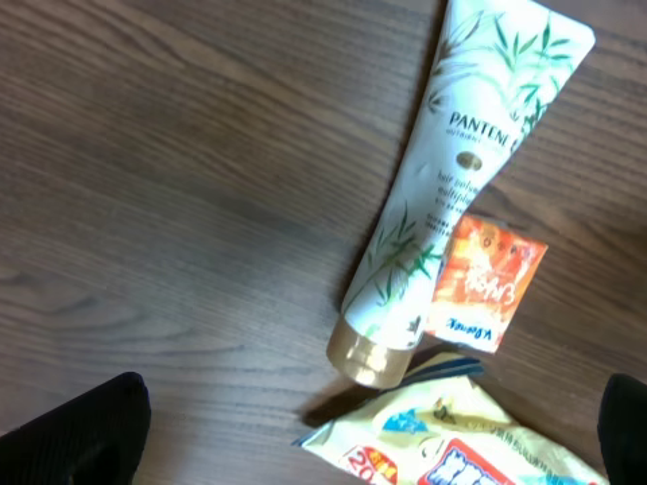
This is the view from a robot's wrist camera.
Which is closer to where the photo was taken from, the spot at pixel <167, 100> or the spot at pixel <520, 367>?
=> the spot at pixel <167, 100>
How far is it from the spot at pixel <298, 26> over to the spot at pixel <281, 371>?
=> roughly 21 cm
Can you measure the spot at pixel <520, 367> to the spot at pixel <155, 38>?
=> roughly 30 cm
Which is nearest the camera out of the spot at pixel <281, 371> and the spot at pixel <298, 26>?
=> the spot at pixel <298, 26>
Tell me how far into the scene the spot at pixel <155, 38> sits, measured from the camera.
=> roughly 23 cm
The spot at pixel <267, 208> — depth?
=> roughly 26 cm
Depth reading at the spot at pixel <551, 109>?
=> roughly 23 cm
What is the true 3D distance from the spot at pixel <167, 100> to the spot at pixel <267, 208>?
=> roughly 8 cm
